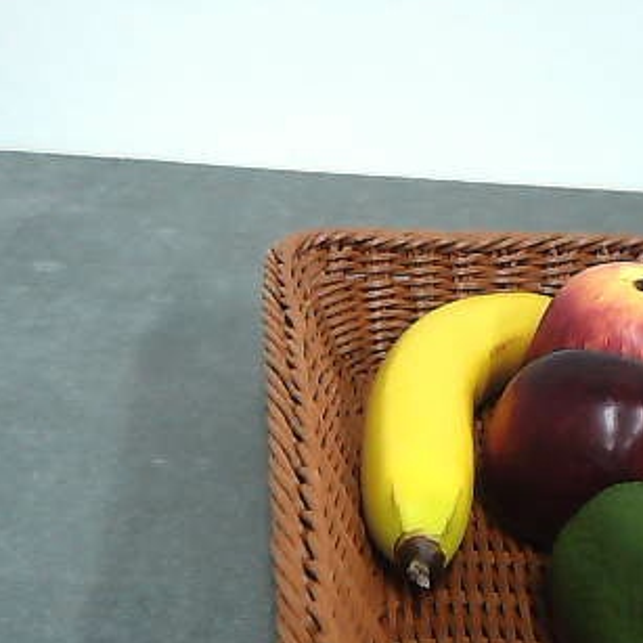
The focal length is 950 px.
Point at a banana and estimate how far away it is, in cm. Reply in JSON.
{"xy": [428, 426], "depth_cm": 31.3}
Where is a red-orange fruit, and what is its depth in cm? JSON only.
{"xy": [635, 319], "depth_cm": 33.2}
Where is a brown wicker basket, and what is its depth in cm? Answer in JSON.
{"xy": [308, 491], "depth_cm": 25.5}
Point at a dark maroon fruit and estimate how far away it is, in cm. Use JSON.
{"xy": [583, 426], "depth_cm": 29.2}
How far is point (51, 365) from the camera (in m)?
0.430
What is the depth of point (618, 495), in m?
0.270
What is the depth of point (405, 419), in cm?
31.5
